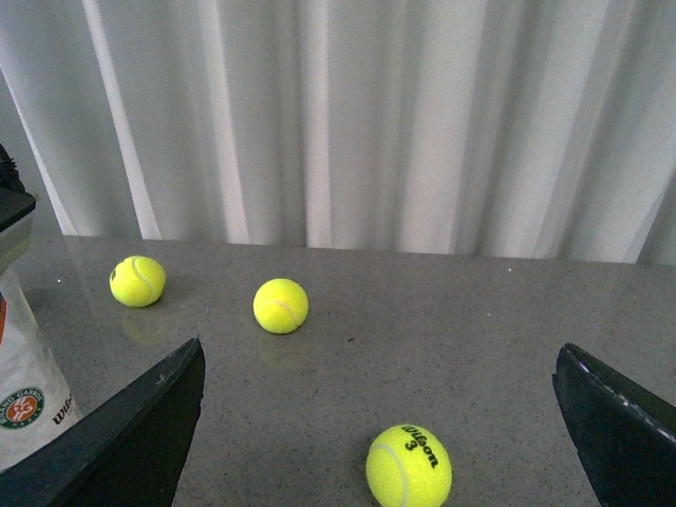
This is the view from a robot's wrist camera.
How far do the fingertips need to slide left or right to match up with the ball at (409, 472), in centimetres? Reply in plain English. It comes to 4.5 cm right.
What distance along the pointing axis separates the jaws from the ball at (409, 472), in centimetres? Reply in plain English. The ball at (409, 472) is 11.6 cm ahead.
wrist camera vertical offset from the tool axis to the ball at (409, 472)
Give it in centimetres. Reply in plain English. Estimate: 22.7 cm down.
